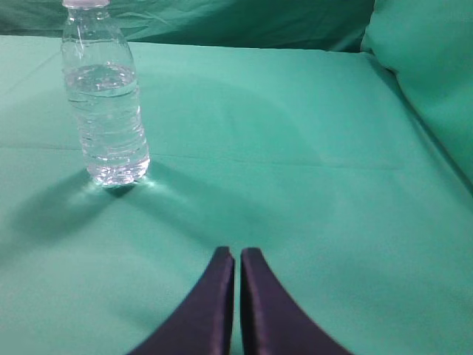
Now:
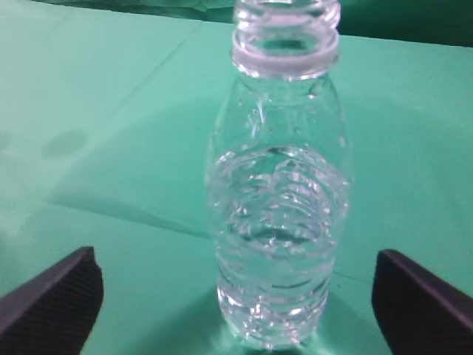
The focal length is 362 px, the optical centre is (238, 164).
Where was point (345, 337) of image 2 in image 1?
[162, 176]
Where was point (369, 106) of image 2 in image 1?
[193, 81]
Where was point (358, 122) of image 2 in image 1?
[185, 89]
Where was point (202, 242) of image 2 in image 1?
[76, 152]
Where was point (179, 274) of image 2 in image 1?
[60, 166]
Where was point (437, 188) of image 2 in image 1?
[225, 115]
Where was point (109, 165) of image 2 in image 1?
[3, 123]
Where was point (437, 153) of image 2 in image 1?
[229, 100]
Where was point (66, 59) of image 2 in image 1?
out of view
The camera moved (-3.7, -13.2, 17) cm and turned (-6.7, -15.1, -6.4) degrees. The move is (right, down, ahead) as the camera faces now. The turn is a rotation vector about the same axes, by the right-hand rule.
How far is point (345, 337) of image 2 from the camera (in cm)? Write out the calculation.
In image 1: (162, 176)
Lens distortion: small
Without the rotation = (162, 176) rotated by (6.7, 15.1, 6.4) degrees = (260, 130)
Disparity in y = 130 − 337 = -207 px
Pixels from centre = 130 − 164 = -34 px
Depth = (focal length × move down − pixels from centre × move ahead) ÷ disparity = (362 × (-13.2) − (-34) × 17) ÷ (-207) = (-4778.4 − (-578)) ÷ (-207) = -4200.4 ÷ (-207) = 20.3 cm
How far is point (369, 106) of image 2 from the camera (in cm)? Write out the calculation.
In image 1: (193, 81)
Lens distortion: small
Without the rotation = (193, 81) rotated by (6.7, 15.1, 6.4) degrees = (301, 35)
Disparity in y = 35 − 106 = -71 px
Pixels from centre = 35 − 164 = -129 px
Depth = (focal length × move down − pixels from centre × move ahead) ÷ disparity = (362 × (-13.2) − (-129) × 17) ÷ (-71) = (-4778.4 − (-2193)) ÷ (-71) = -2585.4 ÷ (-71) = 36.4 cm
